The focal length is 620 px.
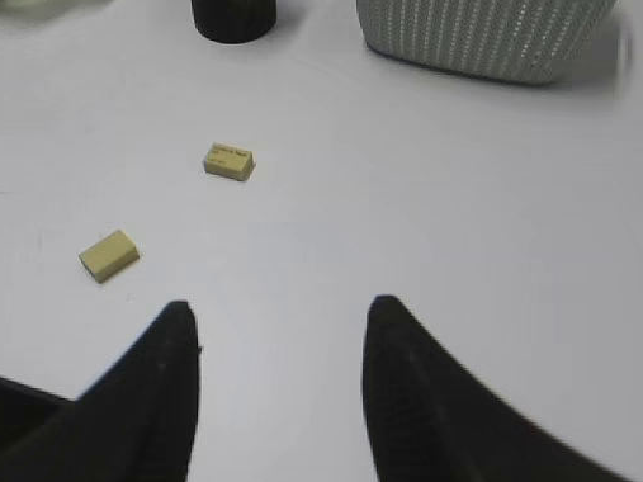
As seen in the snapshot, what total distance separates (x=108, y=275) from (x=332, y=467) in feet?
0.596

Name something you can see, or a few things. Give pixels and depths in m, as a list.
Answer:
- erasers (108, 254): 0.390 m

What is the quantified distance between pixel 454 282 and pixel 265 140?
17.7cm

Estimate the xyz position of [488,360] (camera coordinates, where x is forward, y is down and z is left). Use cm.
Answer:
(36.3, 6.8, -9.5)

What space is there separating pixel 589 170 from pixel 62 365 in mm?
371

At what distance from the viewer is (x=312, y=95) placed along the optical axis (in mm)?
497

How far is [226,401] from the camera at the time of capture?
0.347 metres

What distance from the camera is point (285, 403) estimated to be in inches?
13.66

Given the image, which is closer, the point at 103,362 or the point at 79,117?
the point at 103,362

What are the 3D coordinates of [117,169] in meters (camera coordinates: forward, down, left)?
(0.447, -0.052, 0.149)

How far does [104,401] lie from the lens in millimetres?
82

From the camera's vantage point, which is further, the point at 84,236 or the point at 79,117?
the point at 79,117

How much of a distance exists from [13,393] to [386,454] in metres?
0.318

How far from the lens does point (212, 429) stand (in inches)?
13.32

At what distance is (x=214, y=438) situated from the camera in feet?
1.100

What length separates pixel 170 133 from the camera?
1.538 ft

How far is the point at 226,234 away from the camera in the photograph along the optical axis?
1.358ft

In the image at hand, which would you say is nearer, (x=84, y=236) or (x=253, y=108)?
(x=84, y=236)
